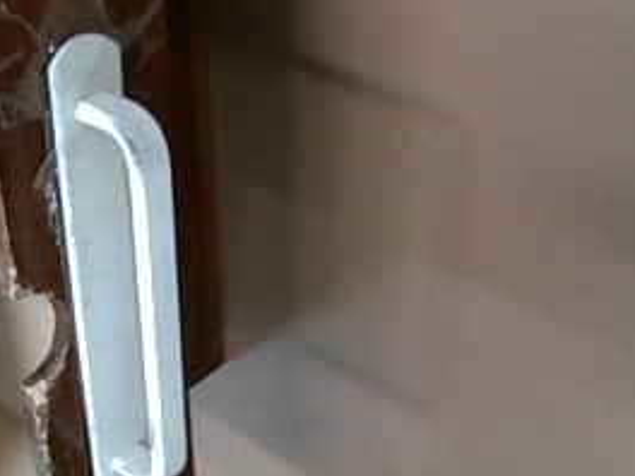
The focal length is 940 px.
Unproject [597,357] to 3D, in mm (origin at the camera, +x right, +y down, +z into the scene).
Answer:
(124, 52, 416)

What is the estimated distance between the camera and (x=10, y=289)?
1.094ft

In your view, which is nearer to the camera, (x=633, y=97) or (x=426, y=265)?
(x=633, y=97)

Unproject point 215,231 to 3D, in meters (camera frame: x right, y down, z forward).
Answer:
(-0.060, -0.004, 0.552)

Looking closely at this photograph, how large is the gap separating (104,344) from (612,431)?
0.756 ft

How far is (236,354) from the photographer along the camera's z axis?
23.61 inches

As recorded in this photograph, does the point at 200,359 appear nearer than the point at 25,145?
No

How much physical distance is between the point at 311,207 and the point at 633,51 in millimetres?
201

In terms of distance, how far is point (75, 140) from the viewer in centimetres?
31.8

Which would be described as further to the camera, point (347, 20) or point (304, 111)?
point (304, 111)

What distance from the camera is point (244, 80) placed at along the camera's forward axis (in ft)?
1.594

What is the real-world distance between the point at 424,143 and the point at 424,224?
0.141 feet

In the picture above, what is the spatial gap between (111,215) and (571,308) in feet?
0.672

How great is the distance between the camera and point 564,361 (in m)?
0.429

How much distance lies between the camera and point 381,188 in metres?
0.456

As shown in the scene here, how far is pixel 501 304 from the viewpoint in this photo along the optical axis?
0.438 m

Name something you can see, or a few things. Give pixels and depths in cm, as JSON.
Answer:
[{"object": "white bar handle", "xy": [126, 299], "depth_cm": 35.8}]

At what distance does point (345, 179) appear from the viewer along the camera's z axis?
1.539 ft
